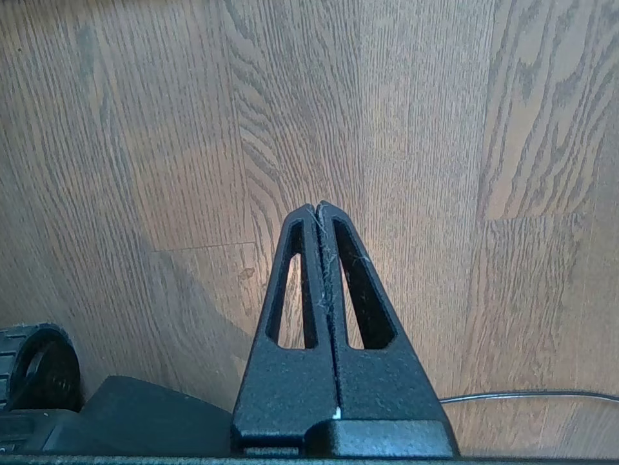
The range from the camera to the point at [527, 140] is 44.1 cm.
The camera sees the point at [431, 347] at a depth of 53.8 cm.
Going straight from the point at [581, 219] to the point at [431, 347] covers 22.7 cm.
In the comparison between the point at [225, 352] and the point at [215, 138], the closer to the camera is the point at [215, 138].
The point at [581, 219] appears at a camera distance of 48.2 cm.
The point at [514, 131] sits 43.6 cm from the camera.
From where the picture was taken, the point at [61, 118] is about 40.8 cm away.
